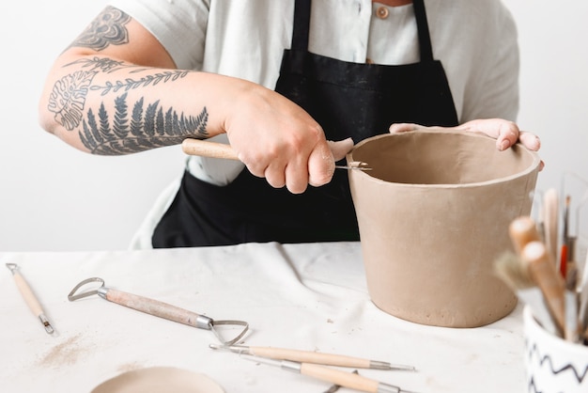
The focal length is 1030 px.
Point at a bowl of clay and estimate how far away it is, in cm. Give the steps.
Position in the image: (439, 223)
Edges: (439, 133), (439, 324)
Apparent size = 324 − 133 = 191 px
Actual size ≈ 17.7 cm
Depth = focal length × actual size / apparent size = 1030 × 17.7 / 191 = 95.5 cm
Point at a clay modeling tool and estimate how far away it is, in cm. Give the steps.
Position in the image: (313, 357)
Edges: (209, 346), (414, 369)
Apparent size = √((414 − 209)² + (369 − 346)²) = 206 px
Actual size ≈ 17.7 cm
Depth = focal length × actual size / apparent size = 1030 × 17.7 / 206 = 88.5 cm
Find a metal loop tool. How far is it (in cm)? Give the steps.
Position in the image: (156, 307)
Edges: (75, 287), (244, 334)
Apparent size = √((244 − 75)² + (334 − 287)²) = 175 px
Actual size ≈ 16.5 cm
Depth = focal length × actual size / apparent size = 1030 × 16.5 / 175 = 97.1 cm
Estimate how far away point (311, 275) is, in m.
1.06
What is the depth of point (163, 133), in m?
1.06
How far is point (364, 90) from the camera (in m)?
1.19
